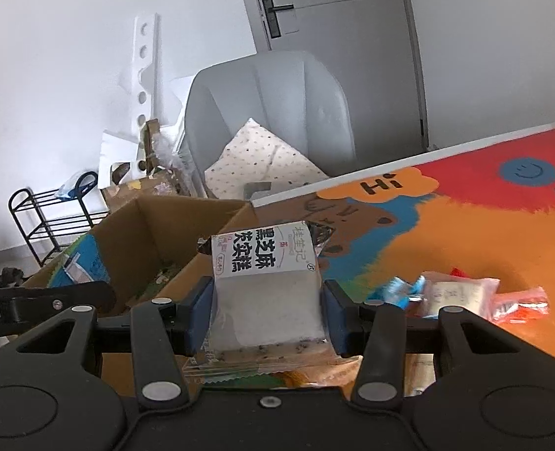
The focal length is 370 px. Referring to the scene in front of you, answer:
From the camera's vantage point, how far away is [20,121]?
173.8cm

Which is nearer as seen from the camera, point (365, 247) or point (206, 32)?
point (365, 247)

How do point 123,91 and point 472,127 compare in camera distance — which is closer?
point 472,127

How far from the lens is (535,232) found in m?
0.325

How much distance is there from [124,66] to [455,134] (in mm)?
1756

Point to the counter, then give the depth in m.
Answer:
(482, 227), 0.362 m

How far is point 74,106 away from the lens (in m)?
1.748

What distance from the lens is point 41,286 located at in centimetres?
27.9

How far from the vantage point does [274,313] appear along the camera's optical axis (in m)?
0.126

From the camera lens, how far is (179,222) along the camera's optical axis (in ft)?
1.180

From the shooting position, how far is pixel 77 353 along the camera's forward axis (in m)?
0.065

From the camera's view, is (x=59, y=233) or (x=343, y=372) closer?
(x=343, y=372)

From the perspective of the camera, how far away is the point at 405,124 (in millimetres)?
2019

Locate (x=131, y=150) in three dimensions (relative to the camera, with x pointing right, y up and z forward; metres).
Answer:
(-0.707, 0.357, 1.656)

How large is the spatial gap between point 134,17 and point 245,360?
195.2 centimetres

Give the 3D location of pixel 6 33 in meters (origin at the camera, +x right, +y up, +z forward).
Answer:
(-1.565, 1.071, 1.469)

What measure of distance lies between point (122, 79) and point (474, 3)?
172.8cm

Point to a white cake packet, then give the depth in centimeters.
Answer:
(267, 286), 13.2 centimeters

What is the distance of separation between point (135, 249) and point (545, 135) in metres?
0.663
